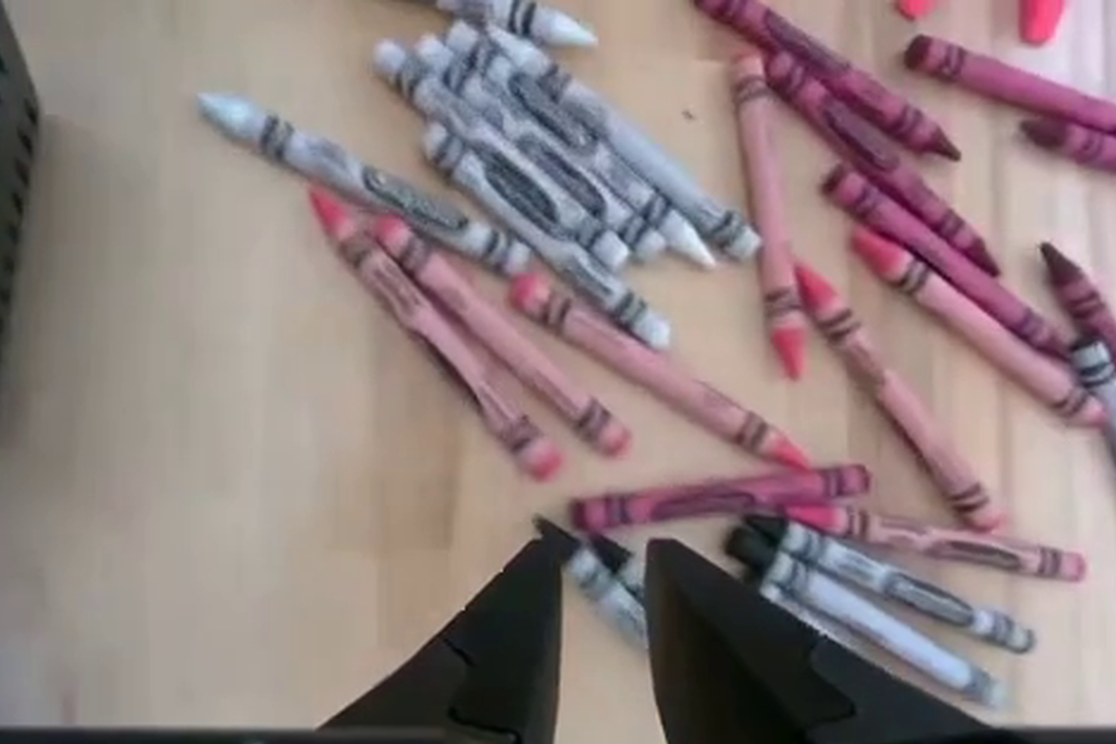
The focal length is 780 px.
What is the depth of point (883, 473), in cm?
21.5
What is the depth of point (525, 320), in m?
0.197
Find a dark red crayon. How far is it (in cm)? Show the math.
Position in the image: (852, 134)
Edges: (766, 61), (998, 266)
Apparent size = sqrt((998 - 766)^2 + (266 - 61)^2) = 310 px
Physical size ≈ 9.0 cm
Depth = focal length * physical size / apparent size = 780 * 9.0 / 310 = 22.6 cm
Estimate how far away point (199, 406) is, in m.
0.183
